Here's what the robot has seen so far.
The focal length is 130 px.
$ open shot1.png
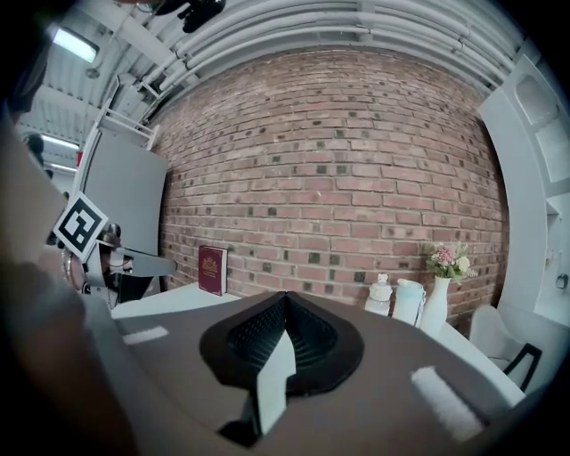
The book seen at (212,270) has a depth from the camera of 559mm.
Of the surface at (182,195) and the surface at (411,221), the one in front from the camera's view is the surface at (411,221).
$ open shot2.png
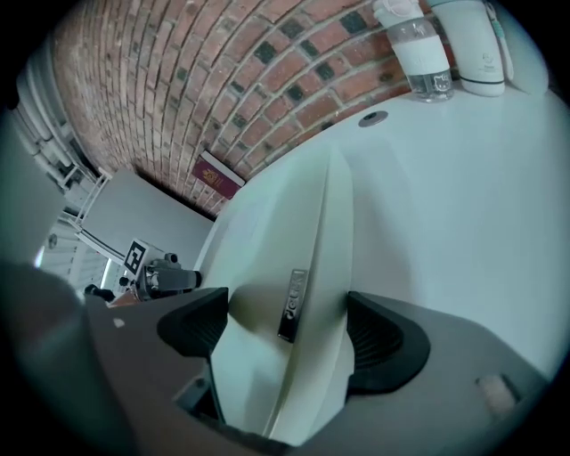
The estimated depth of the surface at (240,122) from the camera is 329mm.
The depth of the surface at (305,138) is 339mm.
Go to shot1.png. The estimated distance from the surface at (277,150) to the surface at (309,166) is 172mm.
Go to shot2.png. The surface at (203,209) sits 978mm from the camera.
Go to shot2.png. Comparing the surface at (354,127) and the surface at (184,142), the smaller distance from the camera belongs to the surface at (354,127).
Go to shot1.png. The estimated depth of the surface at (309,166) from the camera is 519mm.
